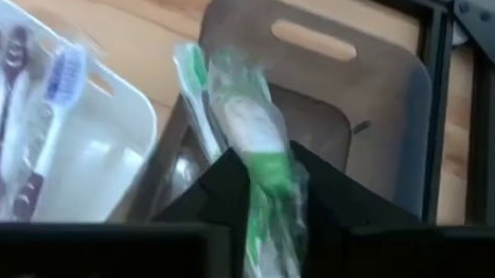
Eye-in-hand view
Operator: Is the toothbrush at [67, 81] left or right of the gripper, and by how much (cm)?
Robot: 8.8 cm left
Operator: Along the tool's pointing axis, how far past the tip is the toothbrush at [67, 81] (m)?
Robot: 0.055 m
